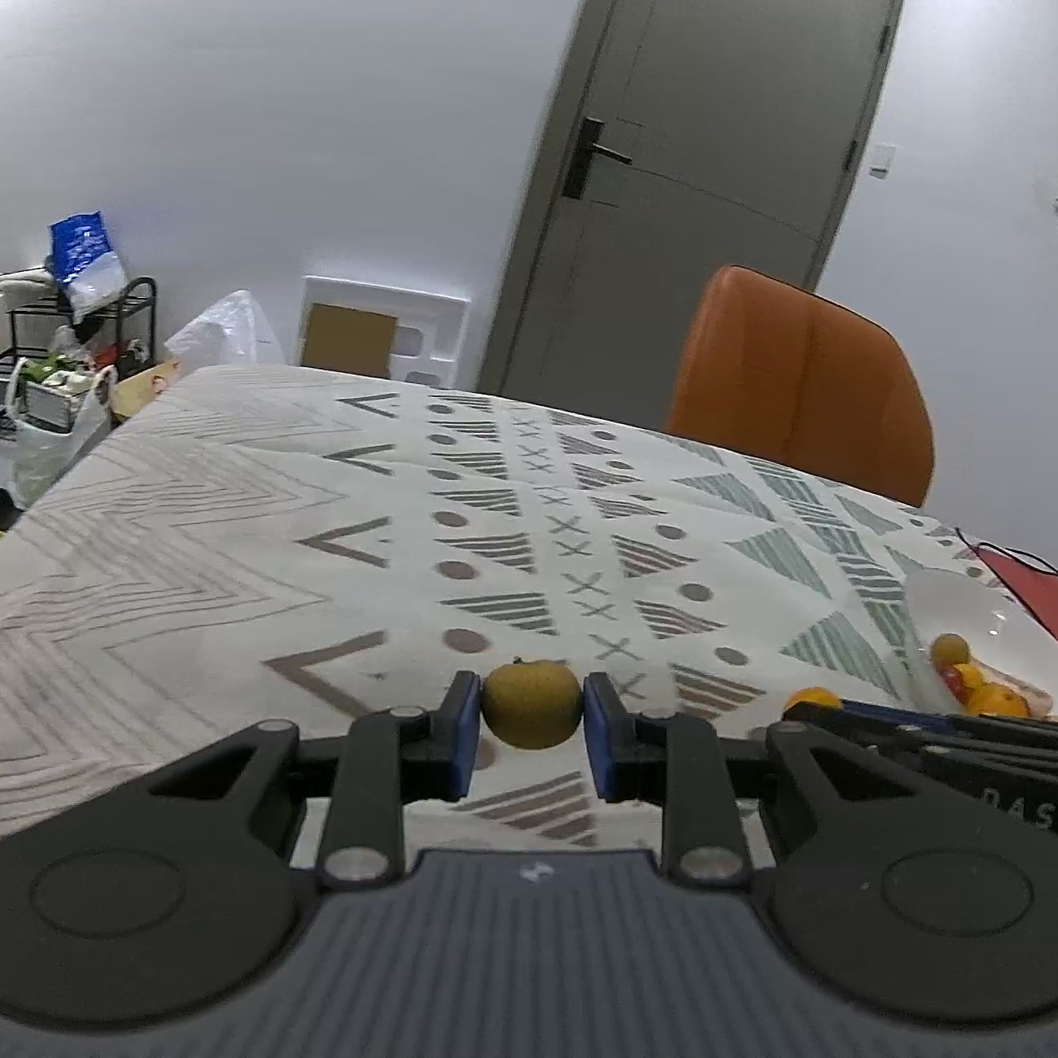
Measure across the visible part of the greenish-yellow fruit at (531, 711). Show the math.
True size ≈ 2.0 cm
Endpoints: (531, 662), (531, 749)
Size in pixels = 749 − 662 = 87 px
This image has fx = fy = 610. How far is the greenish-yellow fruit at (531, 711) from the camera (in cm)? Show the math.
Distance from the camera = focal length × true size ÷ size in pixels = 610 × 2.0 ÷ 87 = 14.0 cm
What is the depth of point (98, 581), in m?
0.202
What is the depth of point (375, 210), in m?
1.371
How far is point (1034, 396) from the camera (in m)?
0.817
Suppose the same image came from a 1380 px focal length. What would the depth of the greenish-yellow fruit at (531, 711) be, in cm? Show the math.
Distance from the camera = focal length × true size ÷ size in pixels = 1380 × 2.0 ÷ 87 = 31.7 cm
